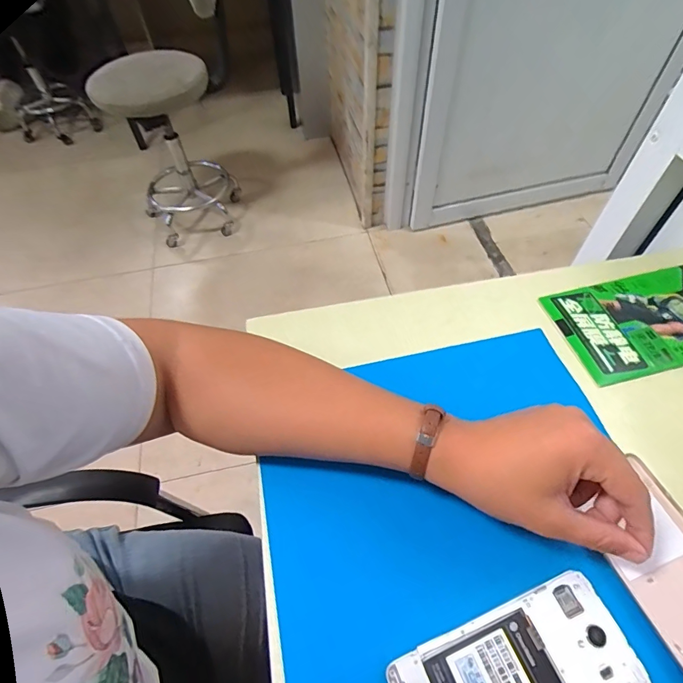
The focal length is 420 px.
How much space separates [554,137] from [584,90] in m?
0.15

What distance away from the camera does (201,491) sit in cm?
108.7

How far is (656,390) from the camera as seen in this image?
0.37 metres

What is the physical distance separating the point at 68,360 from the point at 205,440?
0.381 ft

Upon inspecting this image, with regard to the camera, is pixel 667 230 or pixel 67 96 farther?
pixel 67 96

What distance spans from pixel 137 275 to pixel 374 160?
92.5 cm

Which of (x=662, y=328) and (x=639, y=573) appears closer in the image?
(x=639, y=573)

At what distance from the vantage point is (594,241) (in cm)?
54.5

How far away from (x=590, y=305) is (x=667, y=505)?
0.19 meters

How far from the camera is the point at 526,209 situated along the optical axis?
1.64m

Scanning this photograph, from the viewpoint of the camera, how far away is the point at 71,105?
1.90 metres

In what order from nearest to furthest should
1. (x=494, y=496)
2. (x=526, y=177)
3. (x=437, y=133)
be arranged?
(x=494, y=496), (x=437, y=133), (x=526, y=177)

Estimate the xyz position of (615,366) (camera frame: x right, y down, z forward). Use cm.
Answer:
(24.8, 2.3, 38.3)

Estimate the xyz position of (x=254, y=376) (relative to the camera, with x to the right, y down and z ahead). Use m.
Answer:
(-0.064, 0.026, 0.311)

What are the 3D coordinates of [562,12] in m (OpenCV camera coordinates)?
(0.618, -0.921, 1.184)

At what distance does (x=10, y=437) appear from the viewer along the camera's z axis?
0.751 feet

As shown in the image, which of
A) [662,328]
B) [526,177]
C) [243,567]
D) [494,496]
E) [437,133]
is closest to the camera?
[494,496]

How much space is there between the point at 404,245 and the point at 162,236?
911mm

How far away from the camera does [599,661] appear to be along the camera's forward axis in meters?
0.26

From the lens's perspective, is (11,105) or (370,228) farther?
(11,105)

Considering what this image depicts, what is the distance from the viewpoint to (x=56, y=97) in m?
1.96

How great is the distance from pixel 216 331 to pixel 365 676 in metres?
0.26

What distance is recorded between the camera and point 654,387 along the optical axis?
372mm
